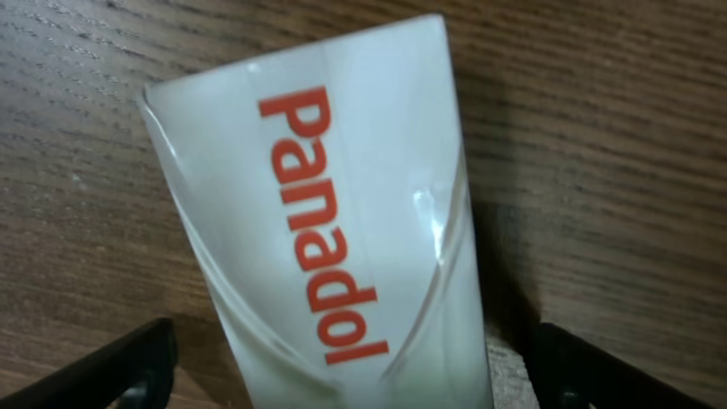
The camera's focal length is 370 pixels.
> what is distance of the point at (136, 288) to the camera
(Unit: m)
0.09 meters
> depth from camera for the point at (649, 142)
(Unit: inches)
3 inches
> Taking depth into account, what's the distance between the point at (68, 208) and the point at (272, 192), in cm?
6 centimeters
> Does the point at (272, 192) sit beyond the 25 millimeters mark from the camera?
yes
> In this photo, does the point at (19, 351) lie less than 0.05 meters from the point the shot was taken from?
no
